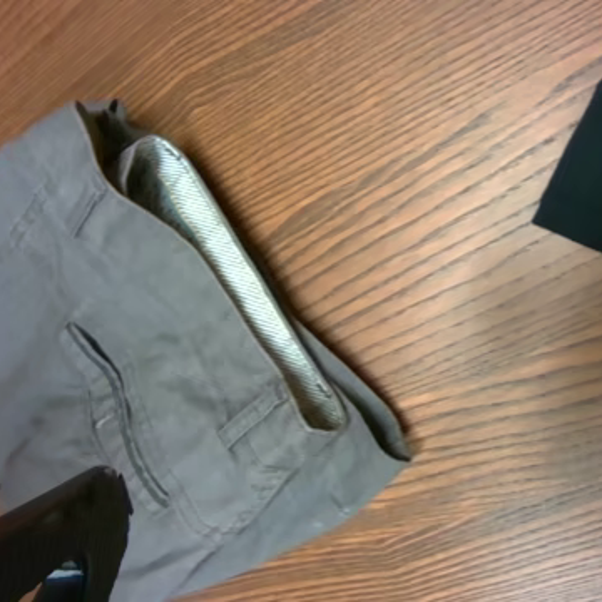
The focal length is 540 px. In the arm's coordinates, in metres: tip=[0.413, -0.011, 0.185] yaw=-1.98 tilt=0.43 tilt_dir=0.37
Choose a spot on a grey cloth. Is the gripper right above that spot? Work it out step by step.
Grey cloth: pixel (111, 348)
Where the gripper would land: (497, 320)
Offset right in the image ≈ -0.229 m
Offset up in the image ≈ -0.027 m
Image right, in the arm's axes = (cos(yaw), sin(yaw)) = (cos(-1.98), sin(-1.98)) = (-0.398, -0.917)
Image up, in the arm's axes = (-sin(yaw), cos(yaw)) = (0.917, -0.398)
Move = offset right × image right + offset up × image up = -0.229 × (-0.398, -0.917) + (-0.027) × (0.917, -0.398) = (0.066, 0.221) m
Goal = tip + move = (0.413, -0.011) + (0.066, 0.221) = (0.479, 0.210) m
Distance to move = √(0.066² + 0.221²) = 0.231 m
Lined up (within 0.02 m)? 0.231 ≥ 0.02, so no
